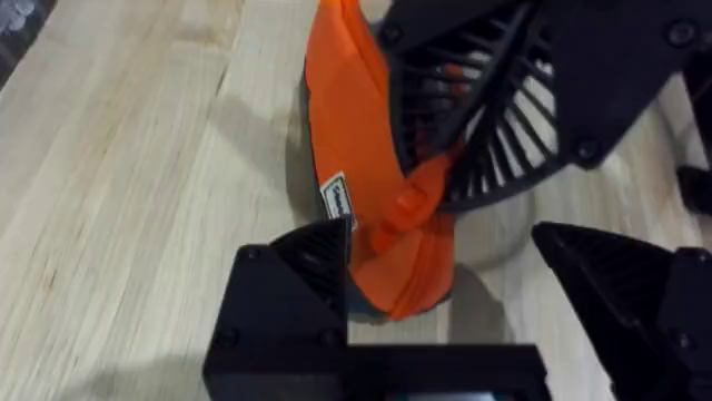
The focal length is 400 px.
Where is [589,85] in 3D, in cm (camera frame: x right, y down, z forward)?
(6.8, -3.5, 11.7)

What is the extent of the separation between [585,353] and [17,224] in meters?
0.38

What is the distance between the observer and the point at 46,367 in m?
0.22

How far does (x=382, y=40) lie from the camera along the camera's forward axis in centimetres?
14.9

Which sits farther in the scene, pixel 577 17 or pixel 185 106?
pixel 185 106

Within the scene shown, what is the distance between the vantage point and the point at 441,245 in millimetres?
191

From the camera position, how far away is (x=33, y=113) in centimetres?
28.3

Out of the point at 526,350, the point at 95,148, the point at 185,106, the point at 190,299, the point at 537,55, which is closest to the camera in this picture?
the point at 526,350

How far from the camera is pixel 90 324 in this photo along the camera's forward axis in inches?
9.21

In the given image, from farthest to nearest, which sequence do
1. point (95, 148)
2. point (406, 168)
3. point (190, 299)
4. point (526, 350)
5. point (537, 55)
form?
point (95, 148), point (190, 299), point (406, 168), point (537, 55), point (526, 350)

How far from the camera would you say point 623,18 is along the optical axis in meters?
0.11

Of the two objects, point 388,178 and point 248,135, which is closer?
point 388,178

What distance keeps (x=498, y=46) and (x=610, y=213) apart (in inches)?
10.44

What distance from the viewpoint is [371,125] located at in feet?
0.75

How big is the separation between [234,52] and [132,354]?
0.24m

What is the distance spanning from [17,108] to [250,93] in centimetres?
16.0

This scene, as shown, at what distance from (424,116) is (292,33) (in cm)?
24.1

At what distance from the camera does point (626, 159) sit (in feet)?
1.18

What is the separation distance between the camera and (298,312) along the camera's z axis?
0.458ft

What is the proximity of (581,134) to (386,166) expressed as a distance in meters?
0.11

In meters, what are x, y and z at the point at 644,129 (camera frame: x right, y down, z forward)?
(0.274, -0.070, 0.379)

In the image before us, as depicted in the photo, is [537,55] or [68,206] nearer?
[537,55]

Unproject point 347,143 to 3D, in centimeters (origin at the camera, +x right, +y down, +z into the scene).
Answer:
(-0.3, -3.7, 24.4)
